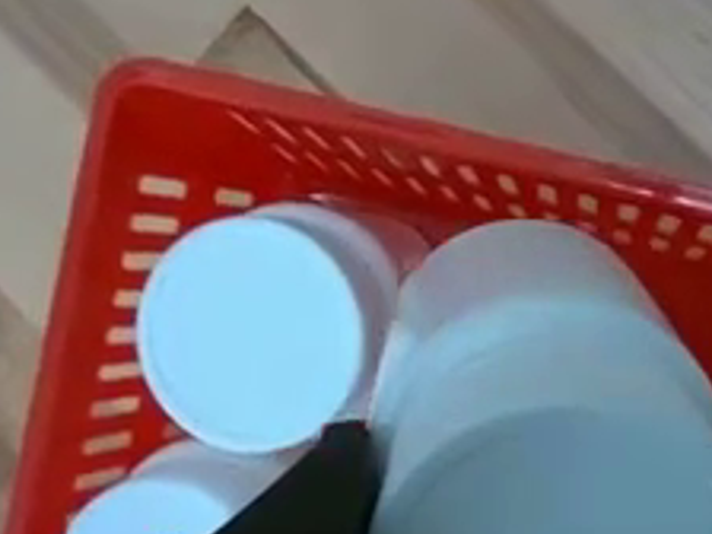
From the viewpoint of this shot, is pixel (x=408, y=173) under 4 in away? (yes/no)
no
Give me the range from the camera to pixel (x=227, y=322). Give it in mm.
about 156 mm
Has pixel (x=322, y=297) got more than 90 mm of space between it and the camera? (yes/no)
yes
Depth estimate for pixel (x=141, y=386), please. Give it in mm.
about 196 mm
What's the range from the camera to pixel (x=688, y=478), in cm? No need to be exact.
about 8 cm
